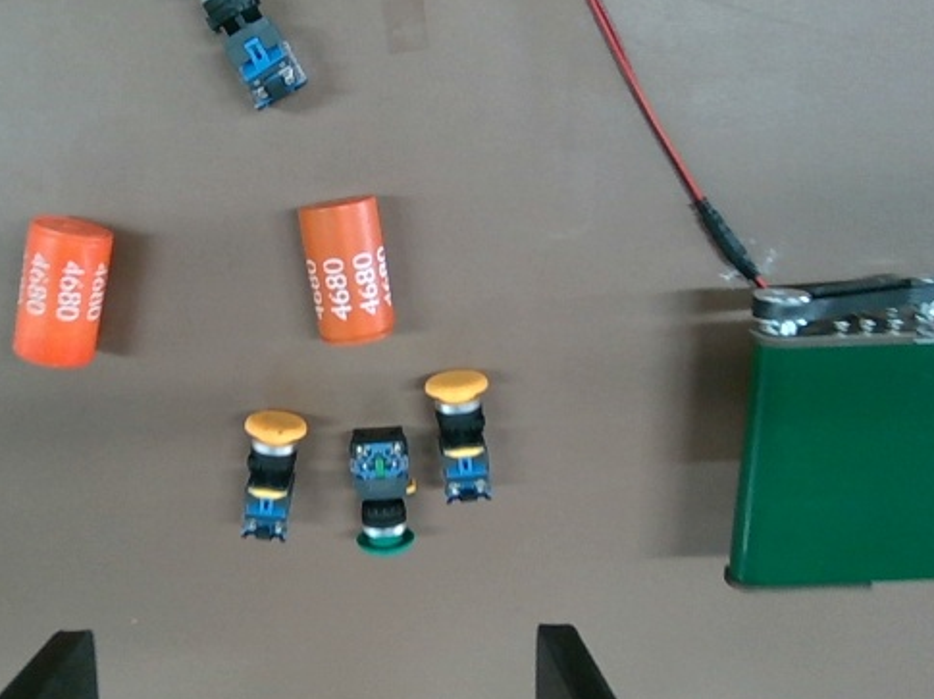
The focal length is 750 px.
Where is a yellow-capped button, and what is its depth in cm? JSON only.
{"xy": [274, 426], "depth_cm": 46.3}
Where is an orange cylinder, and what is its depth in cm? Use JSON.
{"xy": [64, 276], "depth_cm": 41.8}
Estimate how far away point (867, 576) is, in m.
0.436
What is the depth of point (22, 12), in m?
0.417
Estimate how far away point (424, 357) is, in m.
0.476
